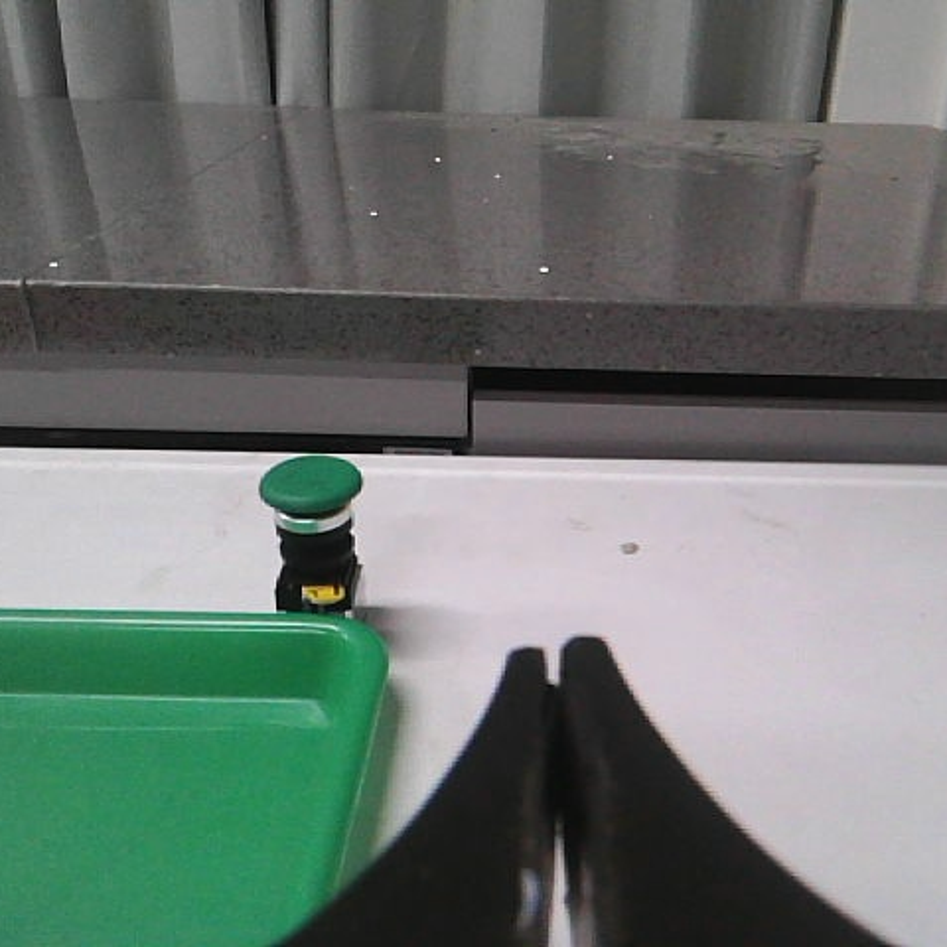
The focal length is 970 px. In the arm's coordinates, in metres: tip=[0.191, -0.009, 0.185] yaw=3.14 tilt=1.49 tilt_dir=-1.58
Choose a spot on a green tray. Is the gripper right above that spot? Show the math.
Green tray: pixel (145, 774)
Where the gripper would land: below the image
Gap right in the image ≈ -0.141 m
Gap up in the image ≈ 0.168 m
Image right, in the arm's axes = (cos(yaw), sin(yaw)) = (cos(3.14), sin(3.14)) = (-1.000, 0.002)
Image up, in the arm's axes = (-sin(yaw), cos(yaw)) = (-0.002, -1.000)
Move = gap right * image right + gap up * image up = -0.141 * (-1.000, 0.002) + 0.168 * (-0.002, -1.000) = (0.141, -0.168) m
New position = tip + move = (0.191, -0.009) + (0.141, -0.168) = (0.332, -0.177) m
Length of the move = sqrt(0.141^2 + (-0.168)^2) = 0.219 m
Lined up (within 0.02 m)? 0.219 >= 0.02, so no
